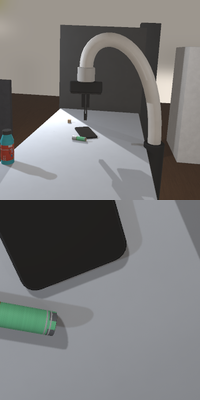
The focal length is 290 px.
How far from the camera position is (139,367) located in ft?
0.850

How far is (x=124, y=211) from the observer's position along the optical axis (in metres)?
0.201

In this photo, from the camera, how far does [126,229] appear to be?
0.677ft

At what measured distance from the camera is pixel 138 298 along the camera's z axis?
0.231 metres

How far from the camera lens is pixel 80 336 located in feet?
0.769

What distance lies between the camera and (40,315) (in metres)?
0.204
